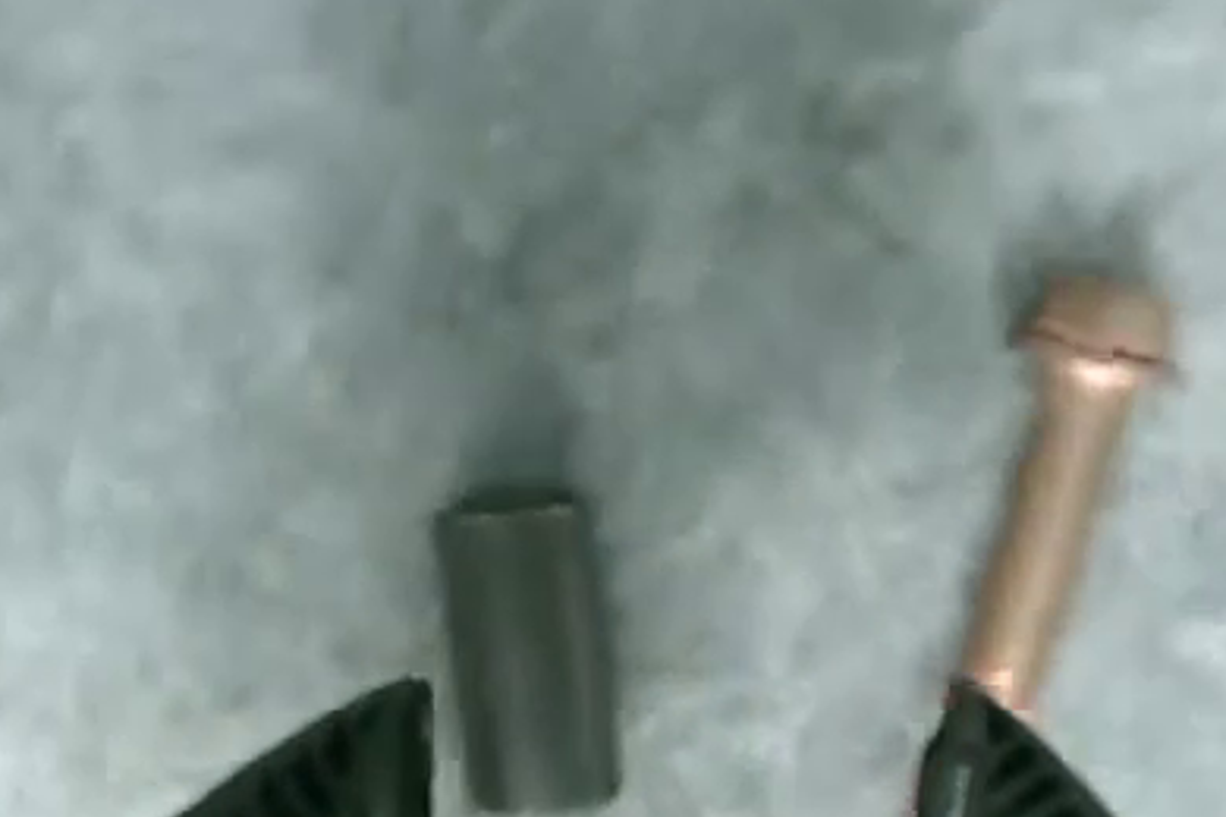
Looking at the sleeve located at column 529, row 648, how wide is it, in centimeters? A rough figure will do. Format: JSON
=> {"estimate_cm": 2}
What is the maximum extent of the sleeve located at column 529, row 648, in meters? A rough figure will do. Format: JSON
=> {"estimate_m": 0.04}
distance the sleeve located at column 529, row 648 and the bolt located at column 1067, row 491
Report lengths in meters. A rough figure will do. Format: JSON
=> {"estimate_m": 0.06}
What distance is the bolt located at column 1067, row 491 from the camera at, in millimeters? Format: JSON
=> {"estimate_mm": 153}
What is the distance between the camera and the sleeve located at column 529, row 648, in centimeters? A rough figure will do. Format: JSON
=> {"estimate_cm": 15}
